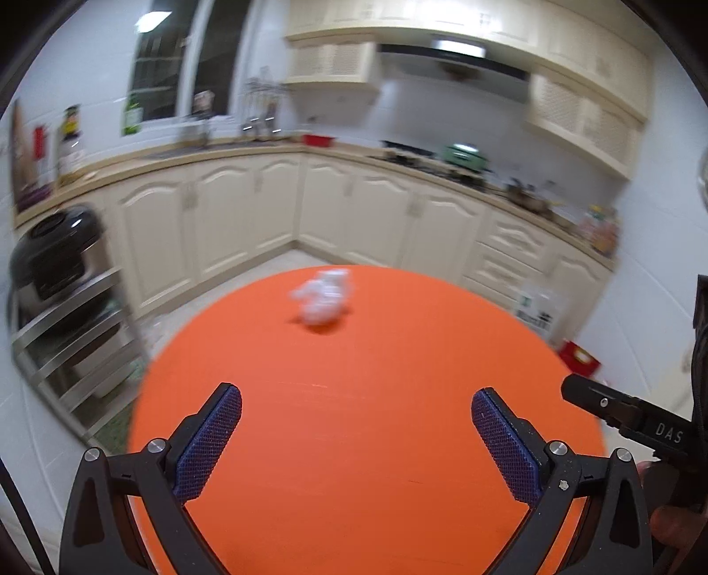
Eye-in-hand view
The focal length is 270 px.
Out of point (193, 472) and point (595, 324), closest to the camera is point (193, 472).
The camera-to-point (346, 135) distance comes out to 210 cm.
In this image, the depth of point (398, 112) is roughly 183 cm.
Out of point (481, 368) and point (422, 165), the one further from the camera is point (422, 165).
